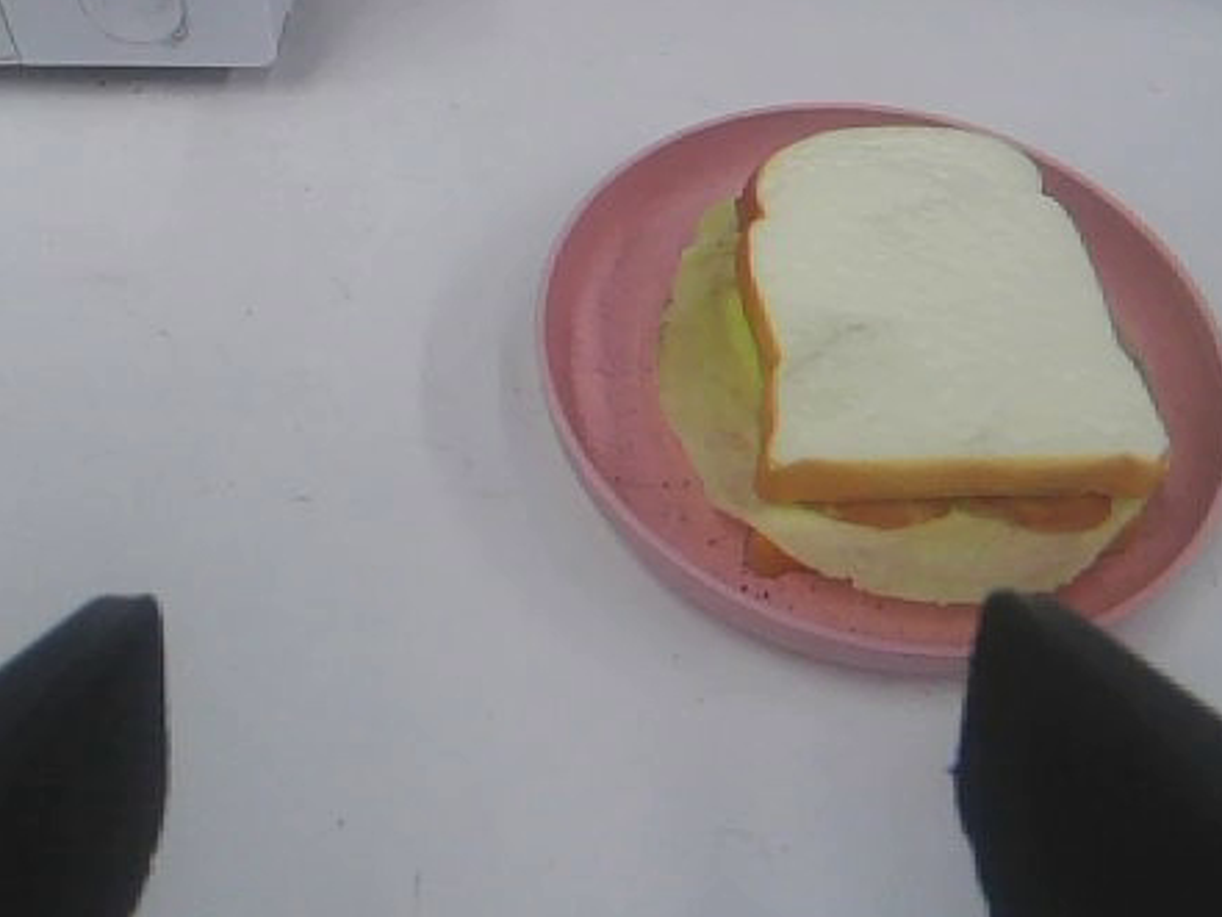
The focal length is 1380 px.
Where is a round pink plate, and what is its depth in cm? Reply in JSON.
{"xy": [616, 256], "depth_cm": 45.8}
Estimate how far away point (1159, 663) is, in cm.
38.6
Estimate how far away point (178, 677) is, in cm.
37.6
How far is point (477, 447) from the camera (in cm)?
42.5
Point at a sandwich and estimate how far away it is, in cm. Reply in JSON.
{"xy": [899, 386], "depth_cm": 37.5}
